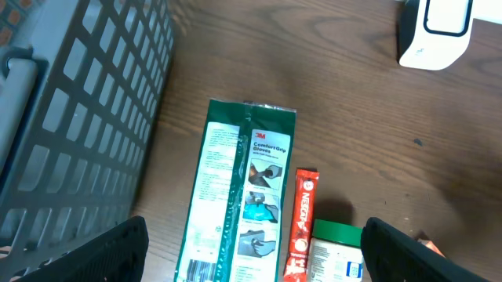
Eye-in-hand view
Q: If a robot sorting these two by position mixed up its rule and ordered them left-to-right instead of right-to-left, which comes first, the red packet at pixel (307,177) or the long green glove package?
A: the long green glove package
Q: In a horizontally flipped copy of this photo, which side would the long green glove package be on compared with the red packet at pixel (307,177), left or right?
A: right
